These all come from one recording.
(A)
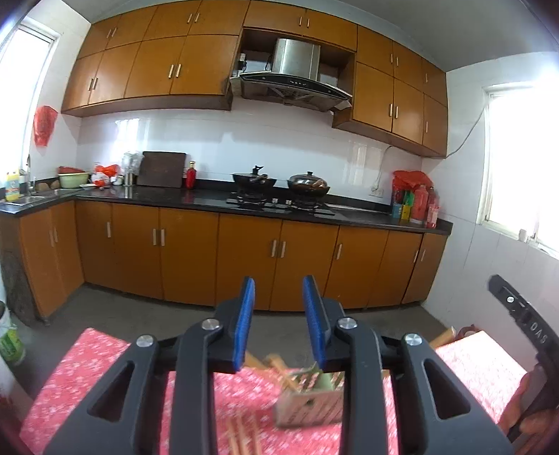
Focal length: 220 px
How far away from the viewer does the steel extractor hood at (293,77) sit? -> approximately 120 centimeters
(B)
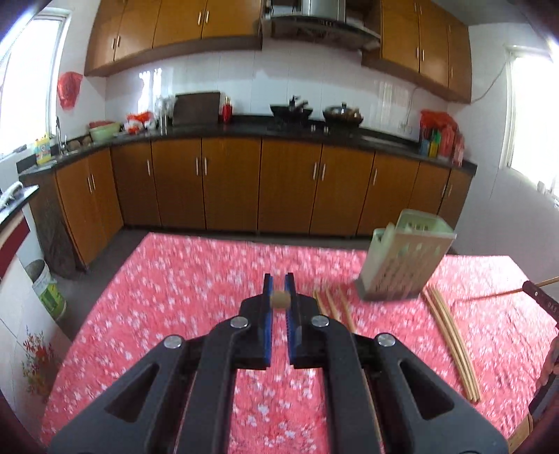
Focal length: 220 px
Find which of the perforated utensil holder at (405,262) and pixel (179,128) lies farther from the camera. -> pixel (179,128)
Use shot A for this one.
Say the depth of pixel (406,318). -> approximately 159 centimeters
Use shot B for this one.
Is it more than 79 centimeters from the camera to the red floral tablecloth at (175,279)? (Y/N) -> N
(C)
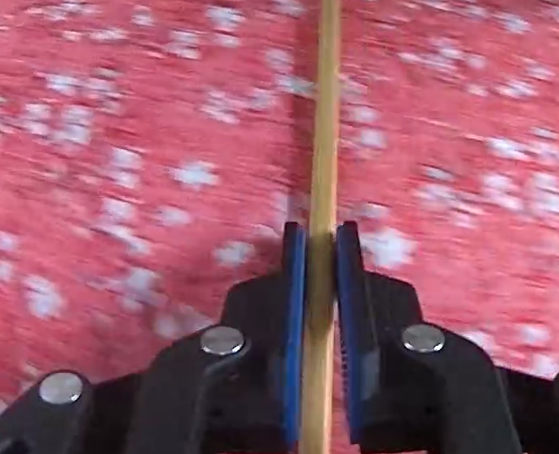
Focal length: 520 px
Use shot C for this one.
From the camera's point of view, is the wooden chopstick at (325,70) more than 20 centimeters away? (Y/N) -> N
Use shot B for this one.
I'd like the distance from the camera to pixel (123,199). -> approximately 138 centimeters
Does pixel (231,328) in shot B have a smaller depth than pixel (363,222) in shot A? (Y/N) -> Y
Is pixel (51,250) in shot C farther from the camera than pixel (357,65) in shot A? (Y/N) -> N
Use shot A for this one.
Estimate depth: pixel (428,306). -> approximately 171 centimeters
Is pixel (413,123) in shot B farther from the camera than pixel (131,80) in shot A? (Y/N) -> Y
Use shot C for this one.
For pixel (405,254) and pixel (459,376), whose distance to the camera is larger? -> pixel (405,254)
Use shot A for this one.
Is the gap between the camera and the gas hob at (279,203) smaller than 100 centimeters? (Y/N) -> N
